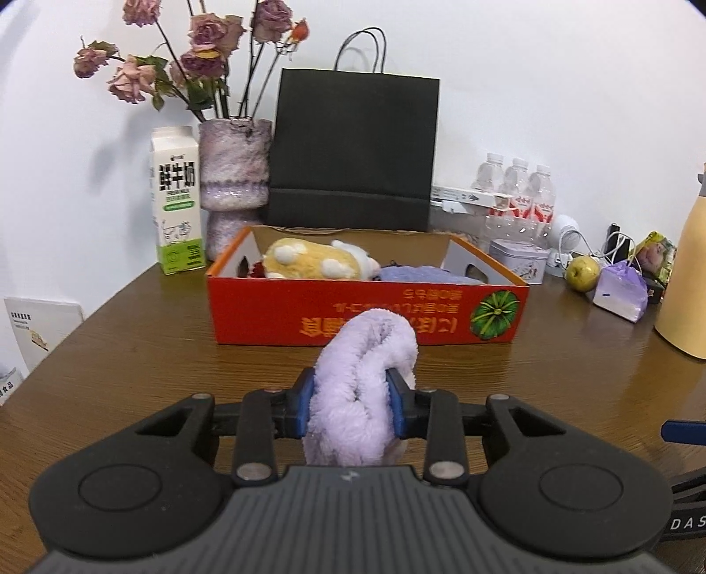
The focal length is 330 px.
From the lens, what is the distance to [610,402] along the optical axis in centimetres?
23.8

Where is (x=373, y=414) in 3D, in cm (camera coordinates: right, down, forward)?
(0.8, 4.4, 11.4)

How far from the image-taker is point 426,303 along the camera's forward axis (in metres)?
0.305

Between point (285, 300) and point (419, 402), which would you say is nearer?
point (419, 402)

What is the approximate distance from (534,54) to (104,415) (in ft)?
2.935

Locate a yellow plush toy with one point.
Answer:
(309, 261)

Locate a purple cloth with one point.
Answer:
(419, 274)

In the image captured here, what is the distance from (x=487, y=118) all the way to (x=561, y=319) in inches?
16.23

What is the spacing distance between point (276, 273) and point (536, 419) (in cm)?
28.4

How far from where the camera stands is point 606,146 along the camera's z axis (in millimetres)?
563

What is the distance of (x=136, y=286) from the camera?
0.417 meters

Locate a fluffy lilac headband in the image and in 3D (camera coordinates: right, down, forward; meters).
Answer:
(364, 384), at (0.005, 0.036, 0.127)

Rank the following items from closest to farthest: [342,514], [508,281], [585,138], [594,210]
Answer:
1. [342,514]
2. [508,281]
3. [585,138]
4. [594,210]

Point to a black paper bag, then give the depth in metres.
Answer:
[353, 150], 0.469 metres

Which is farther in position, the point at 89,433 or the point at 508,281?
the point at 508,281

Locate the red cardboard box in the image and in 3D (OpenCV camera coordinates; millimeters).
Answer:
[272, 313], at (-71, 17, 292)

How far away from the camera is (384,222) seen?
0.509 metres

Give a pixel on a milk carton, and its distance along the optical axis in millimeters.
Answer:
(177, 199), 434 millimeters

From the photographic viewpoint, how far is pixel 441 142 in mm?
571

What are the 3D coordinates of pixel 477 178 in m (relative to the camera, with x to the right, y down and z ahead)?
(0.251, -0.230, 0.596)

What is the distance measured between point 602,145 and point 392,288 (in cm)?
71.9

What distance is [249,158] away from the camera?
45.7cm

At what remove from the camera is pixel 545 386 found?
0.884ft
